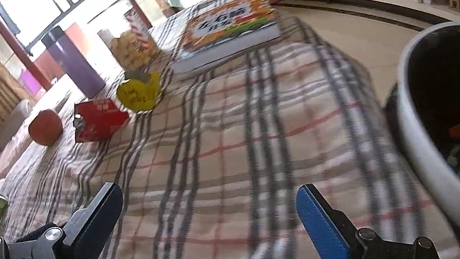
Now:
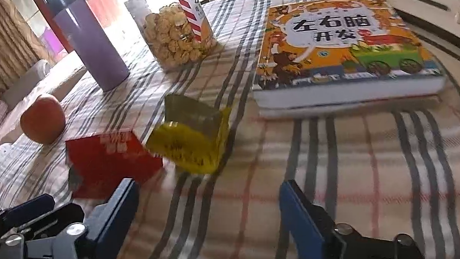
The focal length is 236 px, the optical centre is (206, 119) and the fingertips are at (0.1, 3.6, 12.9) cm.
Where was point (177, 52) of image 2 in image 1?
[134, 60]
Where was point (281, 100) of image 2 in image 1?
[186, 66]
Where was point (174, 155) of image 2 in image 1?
[130, 98]
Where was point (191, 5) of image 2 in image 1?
[139, 28]
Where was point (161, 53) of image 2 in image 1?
[125, 63]
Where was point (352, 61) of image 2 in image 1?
[223, 35]
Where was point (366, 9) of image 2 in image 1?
[246, 3]
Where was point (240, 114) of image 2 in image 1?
[169, 82]
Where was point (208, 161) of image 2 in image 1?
[147, 97]
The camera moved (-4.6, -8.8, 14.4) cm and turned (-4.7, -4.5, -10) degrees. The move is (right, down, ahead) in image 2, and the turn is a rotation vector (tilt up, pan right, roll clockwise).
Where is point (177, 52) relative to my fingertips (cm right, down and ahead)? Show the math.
In image 1: (134, 60)
Lens distortion: too large to triangulate
Estimated depth ≈ 31.1 cm
Right of the camera ≈ -4.1 cm
Down from the camera ≈ -9.1 cm
From the fingertips = (right, down, depth) − fingertips = (-4.1, -9.1, 31.1) − (0.1, 3.6, 12.9) = (-4.2, -12.7, 18.2) cm
If I closed now, would that point be between the fingertips? no
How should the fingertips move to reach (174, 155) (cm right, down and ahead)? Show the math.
In image 1: (130, 98)
Lens distortion: small
With the camera's turn undone = (130, 98) rotated by (4.7, 4.5, 10) degrees = (155, 68)
Shift in y = 68 − 155 = -87 px
Pixels from centre = 68 − 119 = -51 px
Depth = (focal length × move down − pixels from centre × move ahead) / shift = (236 × (-8.8) − (-51) × 14.4) / (-87) = (-2076.8 − (-734.4)) / (-87) = -1342.4 / (-87) = 15.4 cm
Right of the camera = (x − centre x) × depth / focal length = (174 − 206) × 15.4 / 236 = -2.1 cm
Down from the camera = (y − centre y) × depth / focal length = (155 − 119) × 15.4 / 236 = 2.3 cm
From the fingertips = (right, down, depth) − fingertips = (-2.1, 2.3, 15.4) − (0.1, 3.6, 12.9) = (-2.2, -1.3, 2.5) cm
If I closed now, would that point be between the fingertips? no
